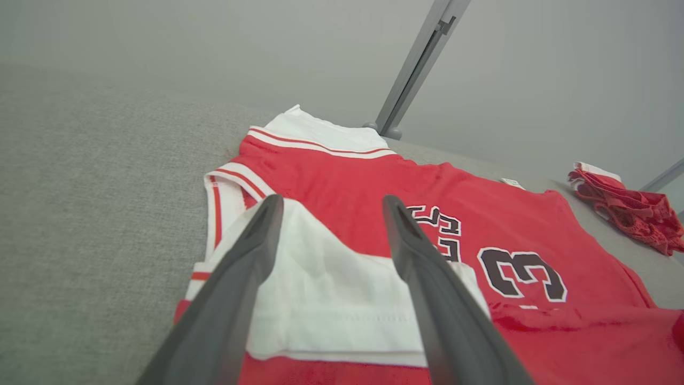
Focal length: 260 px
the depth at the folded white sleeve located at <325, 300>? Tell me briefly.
Maybe 14.1 centimeters.
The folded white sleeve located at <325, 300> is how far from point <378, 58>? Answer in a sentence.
The distance is about 53.7 centimeters.
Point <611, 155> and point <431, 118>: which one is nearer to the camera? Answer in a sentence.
It looks like point <431, 118> is nearer.
